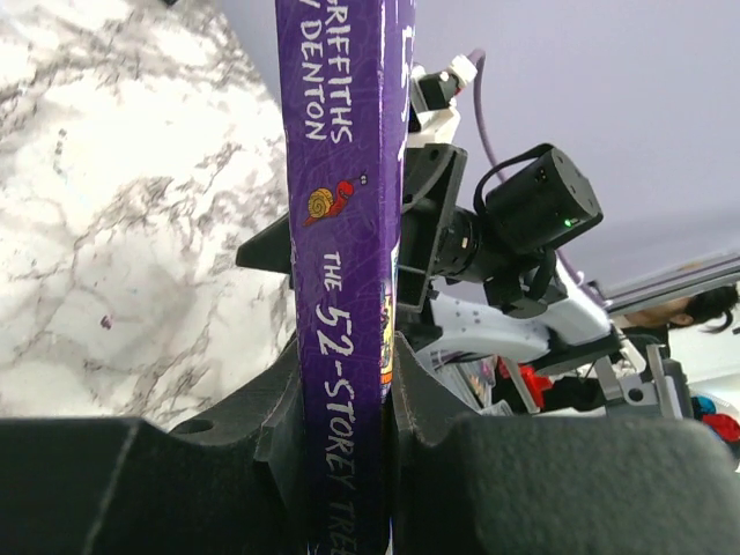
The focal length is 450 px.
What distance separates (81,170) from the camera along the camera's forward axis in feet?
1.162

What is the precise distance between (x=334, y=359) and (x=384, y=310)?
0.015m

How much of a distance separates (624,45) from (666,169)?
185mm

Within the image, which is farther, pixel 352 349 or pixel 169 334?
pixel 169 334

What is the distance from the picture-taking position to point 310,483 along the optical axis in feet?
0.202

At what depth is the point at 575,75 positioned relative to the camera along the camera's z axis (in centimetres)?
60.5

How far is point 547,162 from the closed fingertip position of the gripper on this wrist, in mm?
217

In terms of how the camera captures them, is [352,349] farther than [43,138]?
No

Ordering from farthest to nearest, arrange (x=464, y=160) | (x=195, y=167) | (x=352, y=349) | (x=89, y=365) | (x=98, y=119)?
(x=195, y=167) > (x=98, y=119) > (x=89, y=365) > (x=464, y=160) > (x=352, y=349)

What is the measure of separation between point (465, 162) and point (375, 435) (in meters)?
0.253

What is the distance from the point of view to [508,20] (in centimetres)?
58.8

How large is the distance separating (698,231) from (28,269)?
0.821 meters

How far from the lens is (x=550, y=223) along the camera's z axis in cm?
31.0

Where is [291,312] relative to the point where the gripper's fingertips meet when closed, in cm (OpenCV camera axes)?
(-9.0, 1.6, 38.6)

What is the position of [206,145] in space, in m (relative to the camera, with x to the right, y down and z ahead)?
(-0.187, -0.154, 0.502)

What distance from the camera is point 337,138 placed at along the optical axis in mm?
81

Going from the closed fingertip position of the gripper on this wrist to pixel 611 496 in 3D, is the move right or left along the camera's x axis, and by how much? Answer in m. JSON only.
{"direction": "right", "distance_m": 0.023}

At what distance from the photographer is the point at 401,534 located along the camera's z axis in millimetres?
29

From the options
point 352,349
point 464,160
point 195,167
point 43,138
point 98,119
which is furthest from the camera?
point 195,167

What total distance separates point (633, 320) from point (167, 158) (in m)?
1.535

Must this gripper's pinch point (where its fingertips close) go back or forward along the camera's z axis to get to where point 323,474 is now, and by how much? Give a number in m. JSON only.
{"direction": "back", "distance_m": 0.072}

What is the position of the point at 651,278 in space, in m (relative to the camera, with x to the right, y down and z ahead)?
(0.447, -0.008, 0.723)

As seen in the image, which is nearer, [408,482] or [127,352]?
[408,482]

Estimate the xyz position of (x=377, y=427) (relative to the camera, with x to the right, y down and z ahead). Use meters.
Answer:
(0.001, 0.023, 0.073)

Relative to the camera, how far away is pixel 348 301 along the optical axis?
9.0 cm

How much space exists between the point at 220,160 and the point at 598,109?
0.508 metres

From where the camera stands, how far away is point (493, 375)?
119.1 cm
